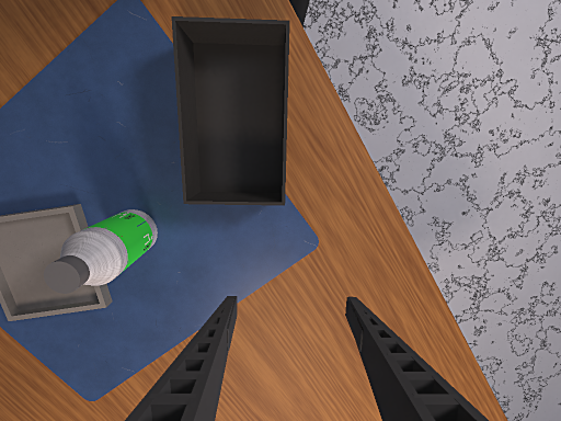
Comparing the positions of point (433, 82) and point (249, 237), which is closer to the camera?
point (249, 237)

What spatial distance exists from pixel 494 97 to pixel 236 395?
4.828 ft

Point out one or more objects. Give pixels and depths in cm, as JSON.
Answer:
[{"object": "bin", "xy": [232, 109], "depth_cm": 32.3}, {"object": "bottle", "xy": [101, 251], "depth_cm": 25.9}, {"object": "tray", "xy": [30, 259], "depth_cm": 36.1}]

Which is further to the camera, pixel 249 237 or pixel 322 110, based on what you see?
pixel 249 237

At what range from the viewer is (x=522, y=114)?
1209mm

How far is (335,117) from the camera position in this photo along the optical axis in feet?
1.09

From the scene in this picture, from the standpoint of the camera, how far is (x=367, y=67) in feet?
3.77

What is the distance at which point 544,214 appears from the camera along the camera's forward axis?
132.2 cm

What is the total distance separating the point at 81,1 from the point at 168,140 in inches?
6.53

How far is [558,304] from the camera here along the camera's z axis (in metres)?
1.44

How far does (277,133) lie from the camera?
0.33 m

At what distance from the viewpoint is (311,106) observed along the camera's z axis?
12.96 inches

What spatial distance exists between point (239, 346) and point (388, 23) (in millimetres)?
1285

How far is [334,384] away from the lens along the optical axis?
42.7 cm

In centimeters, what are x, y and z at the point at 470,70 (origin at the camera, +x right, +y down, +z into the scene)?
(80.1, -58.8, 116.1)

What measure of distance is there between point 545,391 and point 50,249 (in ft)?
7.88

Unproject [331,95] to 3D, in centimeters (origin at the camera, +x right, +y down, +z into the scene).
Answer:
(6.0, -13.6, 32.7)

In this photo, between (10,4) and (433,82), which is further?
(433,82)
